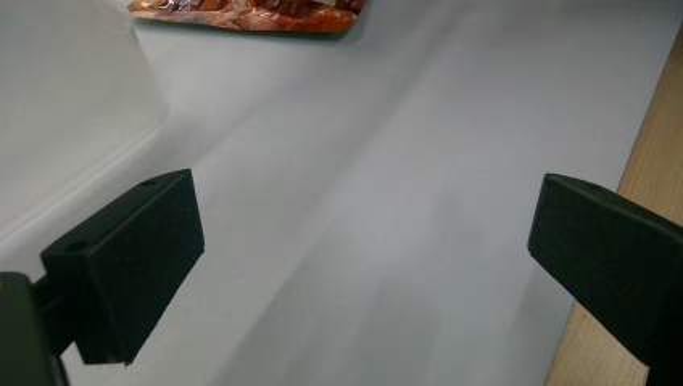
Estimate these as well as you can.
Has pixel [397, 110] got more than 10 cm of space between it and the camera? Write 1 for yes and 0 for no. 1
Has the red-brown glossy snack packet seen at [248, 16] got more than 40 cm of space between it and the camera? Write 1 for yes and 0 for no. 0
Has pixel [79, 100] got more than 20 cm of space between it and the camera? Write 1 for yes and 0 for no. 0
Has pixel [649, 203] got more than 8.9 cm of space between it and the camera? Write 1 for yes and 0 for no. 1
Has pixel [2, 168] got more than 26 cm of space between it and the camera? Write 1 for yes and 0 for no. 0
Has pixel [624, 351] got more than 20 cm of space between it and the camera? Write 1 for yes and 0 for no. 0
